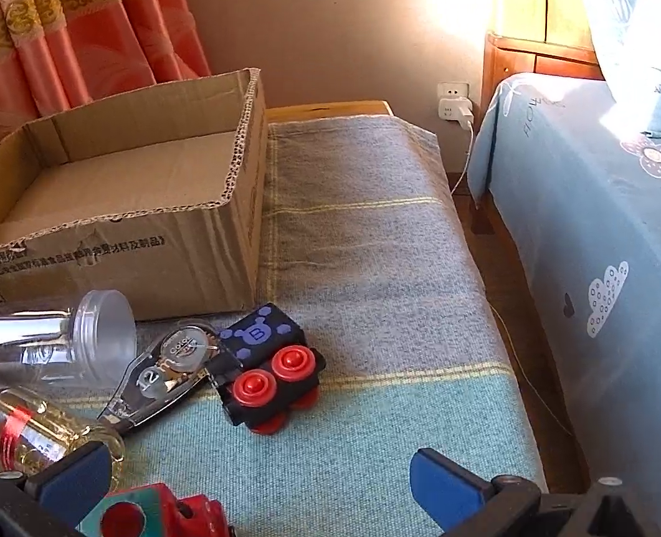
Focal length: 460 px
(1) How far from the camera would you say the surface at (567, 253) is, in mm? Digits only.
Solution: 699
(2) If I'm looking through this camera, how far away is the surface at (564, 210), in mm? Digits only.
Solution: 707
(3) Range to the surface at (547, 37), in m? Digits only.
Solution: 0.864
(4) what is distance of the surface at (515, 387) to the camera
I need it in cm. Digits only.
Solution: 22.6
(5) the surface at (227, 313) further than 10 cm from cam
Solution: yes
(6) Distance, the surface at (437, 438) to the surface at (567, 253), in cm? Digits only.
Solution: 61.2
